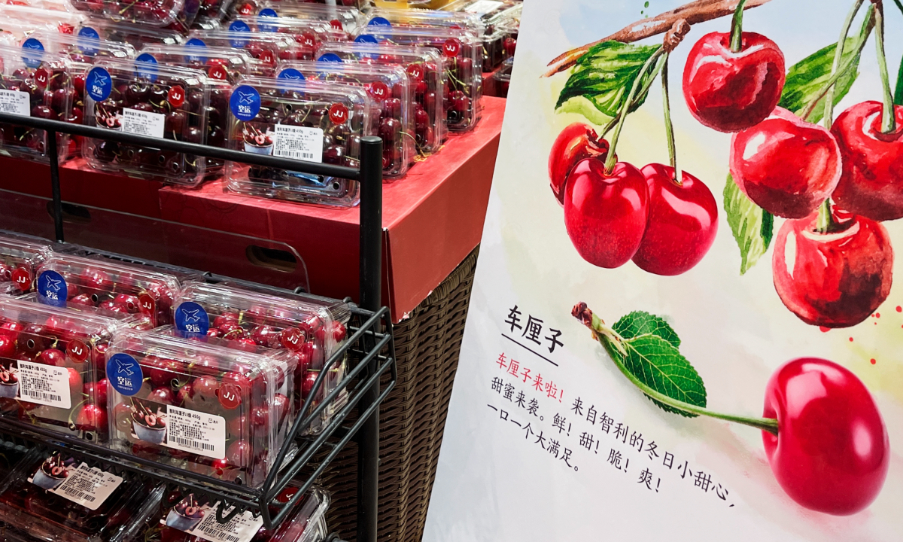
From the camera, how far is the clear plastic lid at 199,403? Reply in plain English.
Roughly 94 cm from the viewpoint.
Roughly how far is the white price label at 89,486 from the clear plastic lid at 199,403 in the actual scene? Reply in plain English.
I get 27 cm.
What's farther from the viewpoint: the white price label at 89,486 or pixel 824,156? Reply in plain English.
The white price label at 89,486 lies farther out.
the camera and pixel 232,3 less than 90 cm apart?
No
What's the z-distance of pixel 808,400 from the camera? Reply in plain English.
82 cm.
